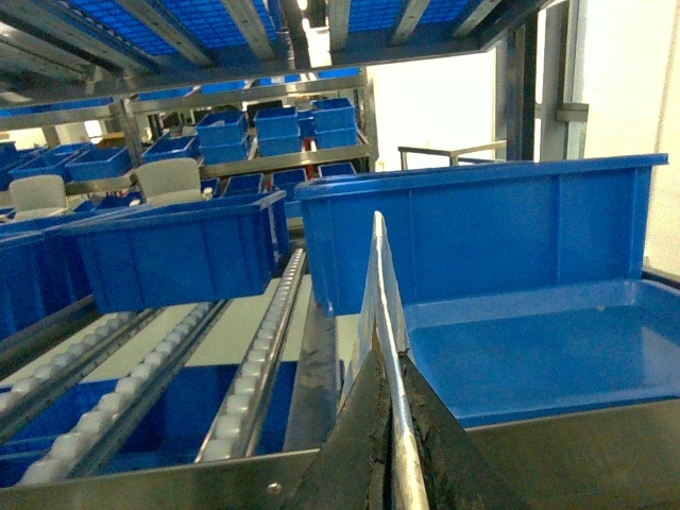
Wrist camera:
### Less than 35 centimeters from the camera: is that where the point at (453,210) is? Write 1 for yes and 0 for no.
0

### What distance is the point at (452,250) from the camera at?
Roughly 52.8 centimeters

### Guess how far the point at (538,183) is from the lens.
Roughly 51.4 centimeters

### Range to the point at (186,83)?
Roughly 101.8 centimeters

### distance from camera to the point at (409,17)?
Roughly 84.5 centimeters

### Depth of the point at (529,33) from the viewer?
Roughly 88.2 centimeters

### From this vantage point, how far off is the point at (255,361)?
Roughly 52.5 centimeters

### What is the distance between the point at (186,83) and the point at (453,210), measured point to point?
Roughly 81.0 centimeters

